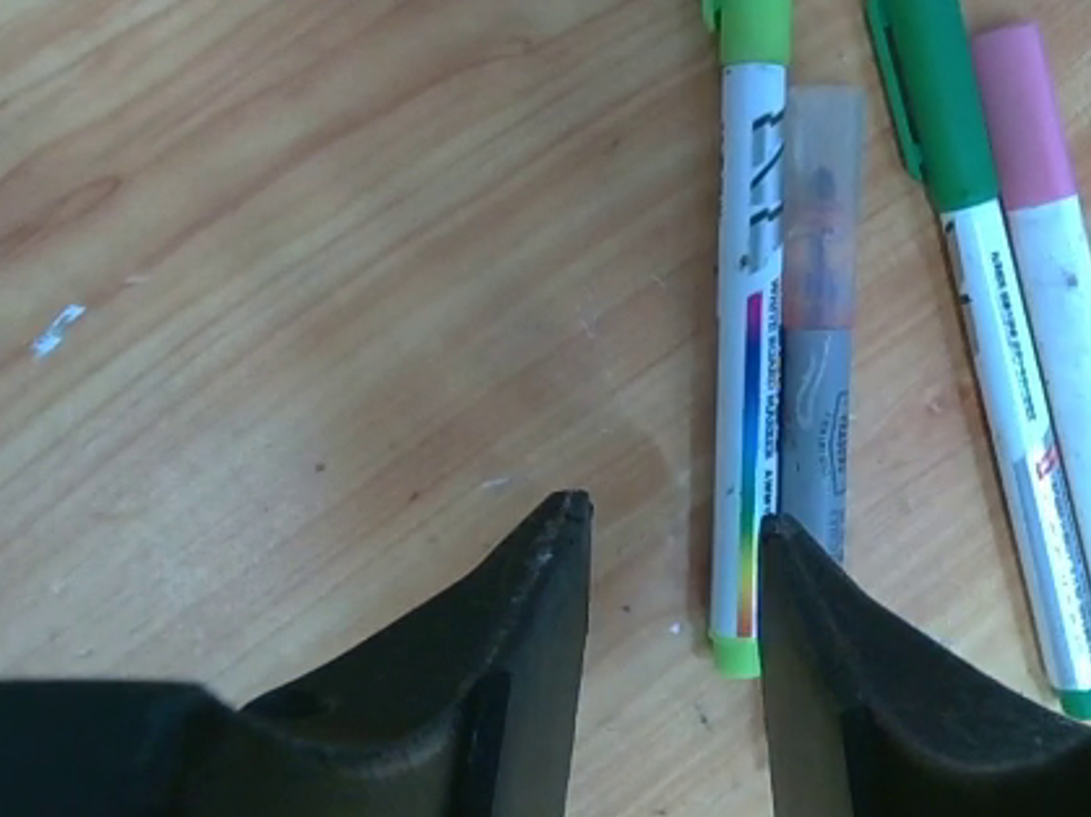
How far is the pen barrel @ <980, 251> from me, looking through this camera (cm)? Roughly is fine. Estimated at 17 centimetres.
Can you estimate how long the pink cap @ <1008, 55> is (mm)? About 30 millimetres.
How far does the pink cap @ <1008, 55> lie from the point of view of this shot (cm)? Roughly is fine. Approximately 17 centimetres.
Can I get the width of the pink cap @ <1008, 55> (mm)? Somewhere near 12 millimetres.
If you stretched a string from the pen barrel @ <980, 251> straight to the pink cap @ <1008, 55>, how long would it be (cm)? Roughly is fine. Looks like 3 centimetres.
